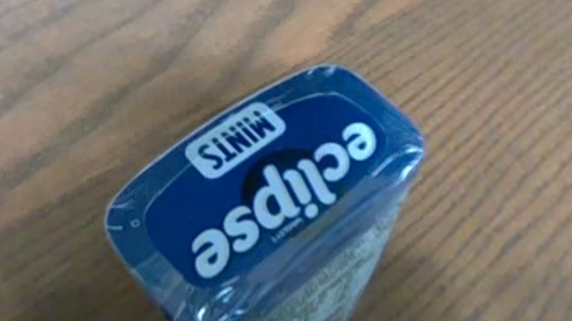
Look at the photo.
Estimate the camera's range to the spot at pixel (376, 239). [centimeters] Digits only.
8.0
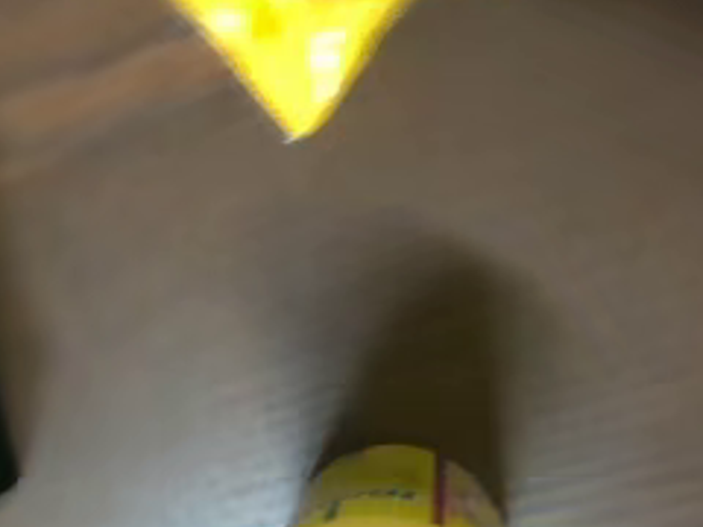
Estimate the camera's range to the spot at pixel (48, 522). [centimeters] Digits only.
27.6
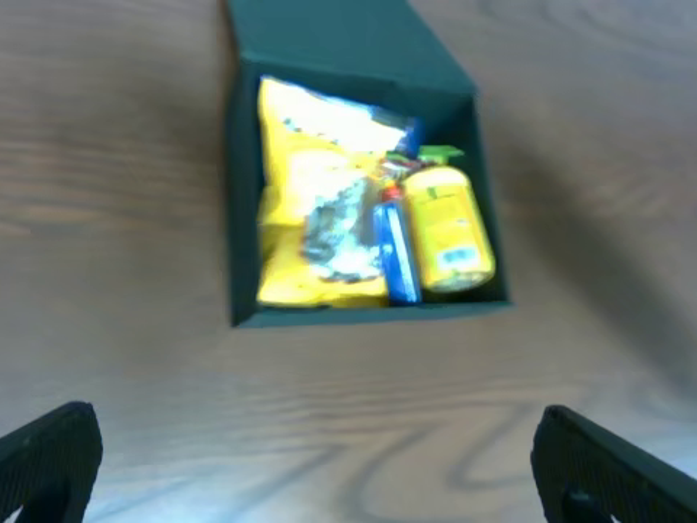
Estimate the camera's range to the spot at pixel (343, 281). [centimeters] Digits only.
31.8
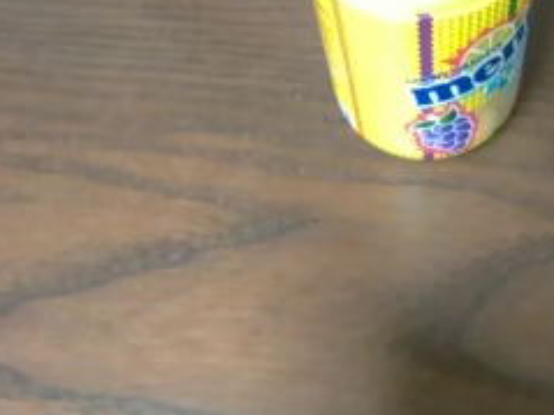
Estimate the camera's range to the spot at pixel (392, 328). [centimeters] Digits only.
20.8
